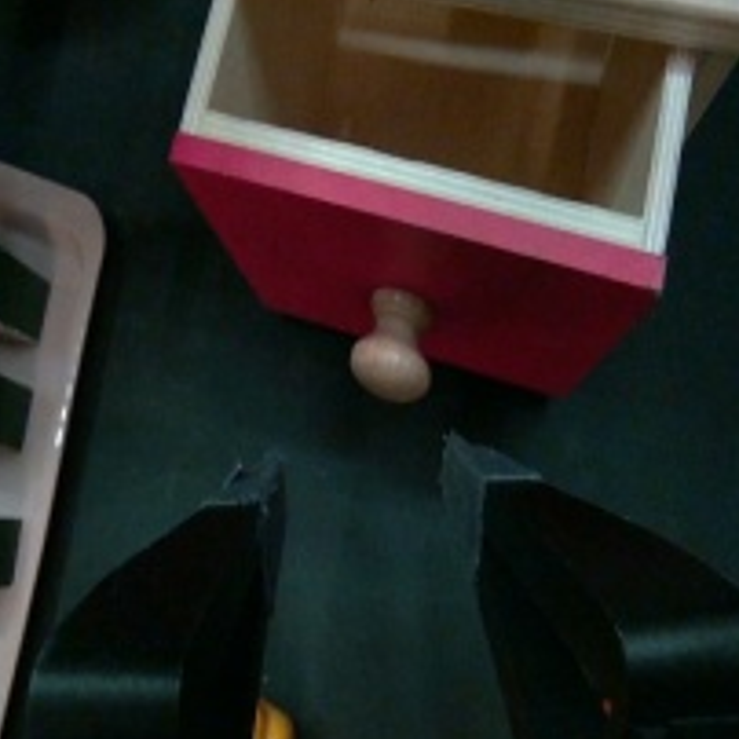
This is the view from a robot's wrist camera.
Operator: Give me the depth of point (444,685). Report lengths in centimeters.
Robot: 20.1 cm
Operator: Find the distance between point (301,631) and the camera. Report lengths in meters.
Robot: 0.210 m
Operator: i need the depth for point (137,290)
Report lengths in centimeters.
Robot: 23.6 cm
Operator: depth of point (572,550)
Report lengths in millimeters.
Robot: 91 mm
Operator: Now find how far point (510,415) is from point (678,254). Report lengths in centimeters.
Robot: 7.8 cm
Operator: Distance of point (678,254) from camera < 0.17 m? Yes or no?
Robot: no
